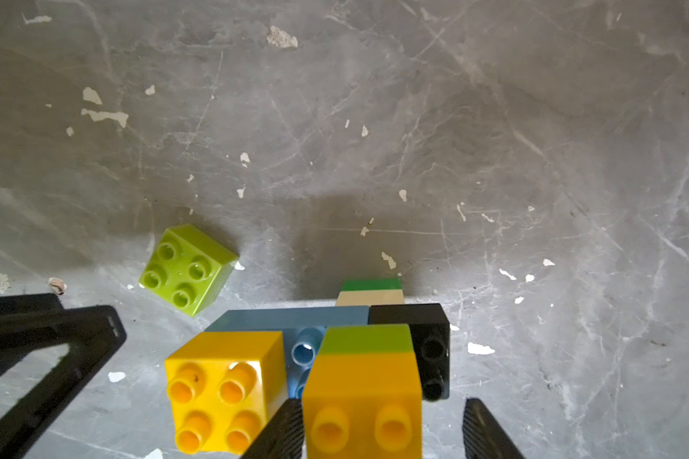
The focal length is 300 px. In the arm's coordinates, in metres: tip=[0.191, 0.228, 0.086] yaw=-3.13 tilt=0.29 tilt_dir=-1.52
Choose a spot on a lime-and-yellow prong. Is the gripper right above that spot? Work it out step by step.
Lime-and-yellow prong: pixel (364, 392)
Where the gripper would land: (380, 413)
Error right in the image ≈ -0.005 m
Error up in the image ≈ 0.016 m
Image right, in the arm's axes = (cos(yaw), sin(yaw)) = (cos(-3.13), sin(-3.13)) = (-1.000, -0.012)
Image up, in the arm's axes = (-sin(yaw), cos(yaw)) = (0.012, -1.000)
Move = error right · image right + error up · image up = -0.005 · (-1.000, -0.012) + 0.016 · (0.012, -1.000) = (0.005, -0.016) m
New position = tip + move = (0.191, 0.228) + (0.005, -0.016) = (0.196, 0.212) m
Length of the move = √(0.005² + (-0.016)²) = 0.017 m
Lined up (within 0.02 m)? 0.017 < 0.02, so yes
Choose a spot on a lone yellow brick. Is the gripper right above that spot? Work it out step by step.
Lone yellow brick: pixel (223, 387)
Where the gripper would land: (380, 413)
Error right in the image ≈ -0.050 m
Error up in the image ≈ 0.008 m
Image right, in the arm's axes = (cos(yaw), sin(yaw)) = (cos(-3.13), sin(-3.13)) = (-1.000, -0.012)
Image up, in the arm's axes = (-sin(yaw), cos(yaw)) = (0.012, -1.000)
Move = error right · image right + error up · image up = -0.050 · (-1.000, -0.012) + 0.008 · (0.012, -1.000) = (0.050, -0.007) m
New position = tip + move = (0.191, 0.228) + (0.050, -0.007) = (0.241, 0.221) m
Length of the move = √(0.050² + (-0.007)²) = 0.050 m
Lined up (within 0.02 m)? 0.050 ≥ 0.02, so no
